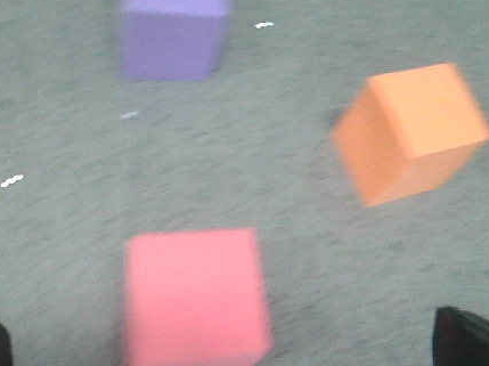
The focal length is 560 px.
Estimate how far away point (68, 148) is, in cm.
34.6
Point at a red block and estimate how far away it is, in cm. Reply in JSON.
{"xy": [193, 307], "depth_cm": 25.2}
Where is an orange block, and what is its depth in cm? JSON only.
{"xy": [410, 132], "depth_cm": 32.6}
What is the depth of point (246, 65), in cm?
40.6
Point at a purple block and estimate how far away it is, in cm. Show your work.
Position in the image: (174, 25)
Edge pixels: (120, 26), (226, 26)
Apparent span = 226 - 120 = 106 px
Real span ≈ 6.5 cm
Depth = focal length · real span / apparent span = 560 · 6.5 / 106 = 34.3 cm
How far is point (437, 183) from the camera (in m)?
0.376
